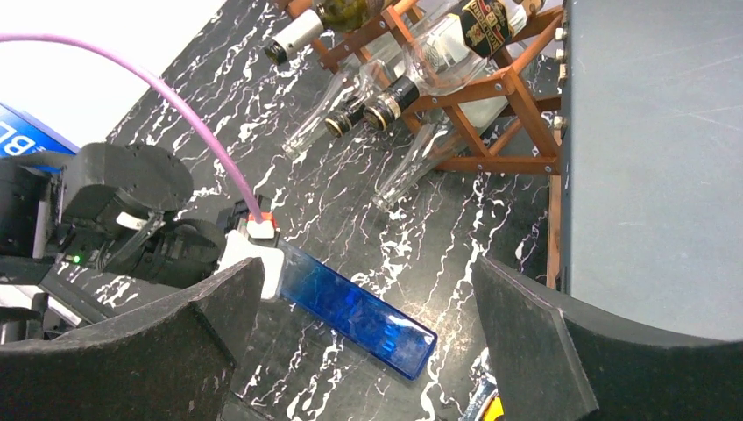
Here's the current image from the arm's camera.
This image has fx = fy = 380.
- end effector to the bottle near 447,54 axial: 27.9 cm
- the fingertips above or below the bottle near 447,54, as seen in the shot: Below
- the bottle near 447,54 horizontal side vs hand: Right
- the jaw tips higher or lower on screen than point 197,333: Higher
